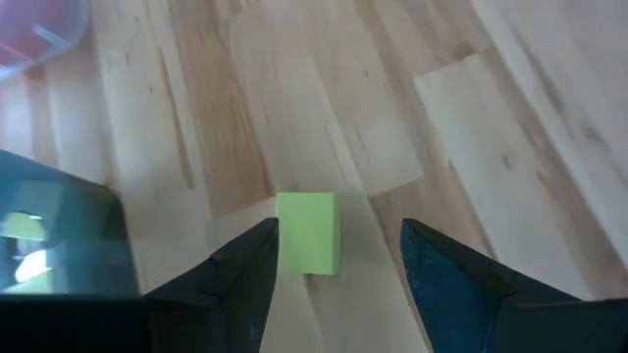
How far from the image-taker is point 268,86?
18.6 centimetres

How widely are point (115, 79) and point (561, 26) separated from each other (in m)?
0.27

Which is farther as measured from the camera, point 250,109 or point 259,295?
point 250,109

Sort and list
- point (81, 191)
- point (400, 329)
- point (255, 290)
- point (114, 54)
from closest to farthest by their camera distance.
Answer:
point (255, 290) → point (400, 329) → point (81, 191) → point (114, 54)

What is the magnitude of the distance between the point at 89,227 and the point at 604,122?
25.4 centimetres

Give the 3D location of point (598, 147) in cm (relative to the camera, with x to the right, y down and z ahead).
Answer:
(12.7, -1.4, 14.2)

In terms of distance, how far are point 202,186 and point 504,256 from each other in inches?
6.24

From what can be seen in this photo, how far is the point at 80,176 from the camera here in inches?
8.00

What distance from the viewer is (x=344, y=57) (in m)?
0.18

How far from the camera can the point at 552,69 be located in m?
0.15

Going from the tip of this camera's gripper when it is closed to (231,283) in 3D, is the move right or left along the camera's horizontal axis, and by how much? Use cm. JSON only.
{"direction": "left", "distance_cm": 2.7}

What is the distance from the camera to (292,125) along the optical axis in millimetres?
178

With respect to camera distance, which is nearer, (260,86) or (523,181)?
(523,181)

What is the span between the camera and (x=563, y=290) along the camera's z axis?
13.4cm

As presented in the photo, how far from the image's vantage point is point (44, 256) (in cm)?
13.2

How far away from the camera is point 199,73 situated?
0.653 ft

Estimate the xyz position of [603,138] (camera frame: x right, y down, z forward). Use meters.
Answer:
(0.130, -0.018, 0.142)

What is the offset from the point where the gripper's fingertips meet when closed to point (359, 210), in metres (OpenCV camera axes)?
(0.012, -0.004, 0.051)

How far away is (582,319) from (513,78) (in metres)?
0.14

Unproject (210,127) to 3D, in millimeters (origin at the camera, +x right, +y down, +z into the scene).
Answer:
(-63, -31, 189)

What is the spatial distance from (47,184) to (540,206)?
22.7cm

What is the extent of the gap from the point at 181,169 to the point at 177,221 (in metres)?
0.03

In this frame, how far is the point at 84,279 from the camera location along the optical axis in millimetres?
146

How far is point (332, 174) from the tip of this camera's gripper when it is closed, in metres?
0.06

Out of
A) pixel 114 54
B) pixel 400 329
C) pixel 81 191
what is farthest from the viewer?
pixel 114 54

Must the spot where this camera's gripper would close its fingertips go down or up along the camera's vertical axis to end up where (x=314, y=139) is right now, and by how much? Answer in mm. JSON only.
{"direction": "up", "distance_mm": 41}

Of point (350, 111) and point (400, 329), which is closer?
point (400, 329)
